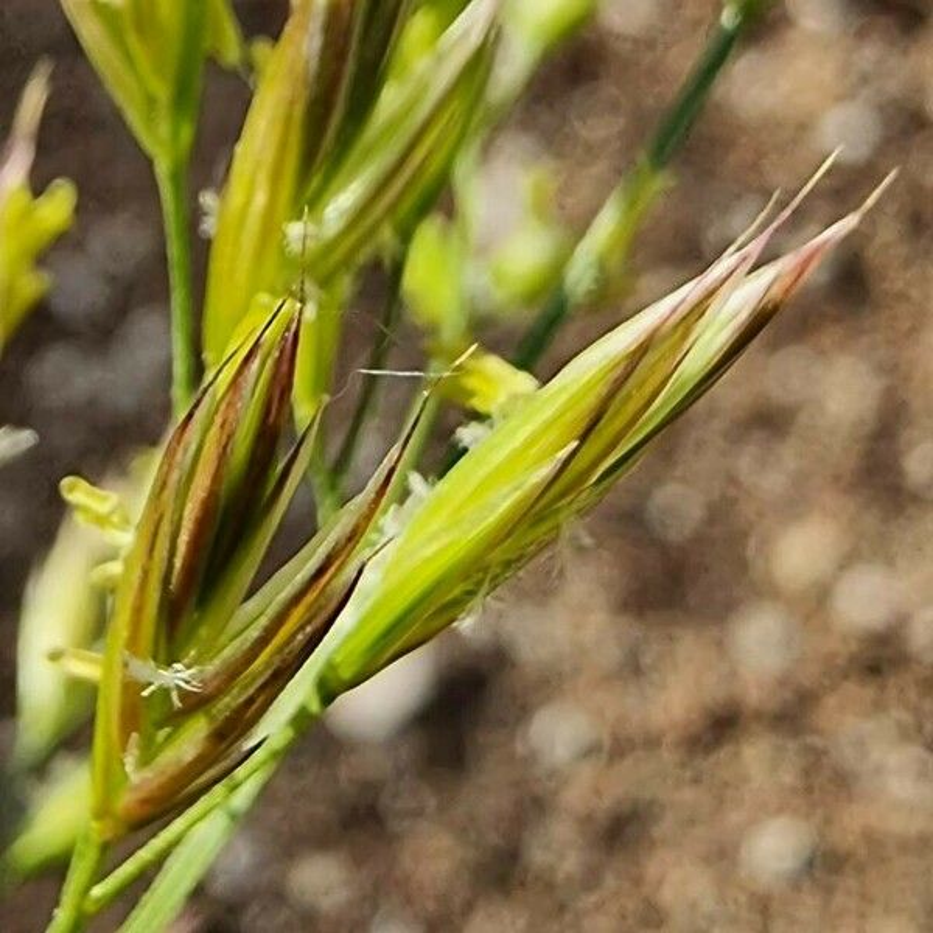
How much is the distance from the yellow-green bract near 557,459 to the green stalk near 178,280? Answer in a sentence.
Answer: Between the yellow-green bract near 557,459 and the green stalk near 178,280, the distance is 1.0 cm.
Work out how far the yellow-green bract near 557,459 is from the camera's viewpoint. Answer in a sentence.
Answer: Relative to the camera, the yellow-green bract near 557,459 sits at a depth of 4.8 cm.
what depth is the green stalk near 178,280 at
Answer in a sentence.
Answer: The green stalk near 178,280 lies at roughly 5.5 cm from the camera.
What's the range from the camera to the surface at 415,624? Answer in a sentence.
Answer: Looking through the camera, the surface at 415,624 is about 5.0 cm away.
